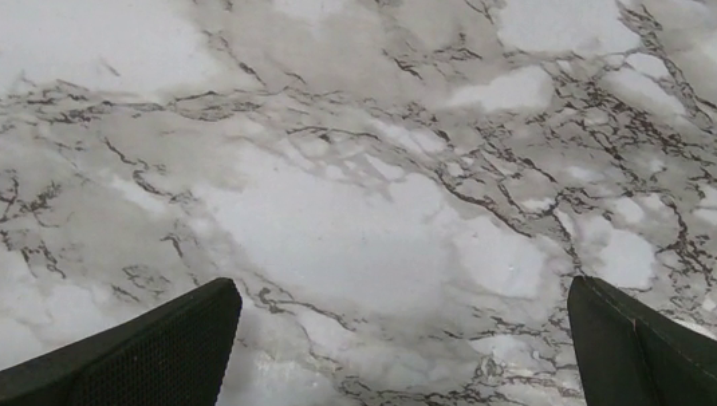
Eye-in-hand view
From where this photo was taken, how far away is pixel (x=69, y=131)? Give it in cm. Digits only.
19.4
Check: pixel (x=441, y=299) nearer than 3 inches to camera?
no
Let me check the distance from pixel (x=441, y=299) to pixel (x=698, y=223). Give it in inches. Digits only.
4.0
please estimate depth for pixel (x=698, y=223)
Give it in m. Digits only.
0.197
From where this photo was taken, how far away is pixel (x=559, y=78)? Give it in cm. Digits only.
21.3
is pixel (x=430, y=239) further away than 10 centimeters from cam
yes
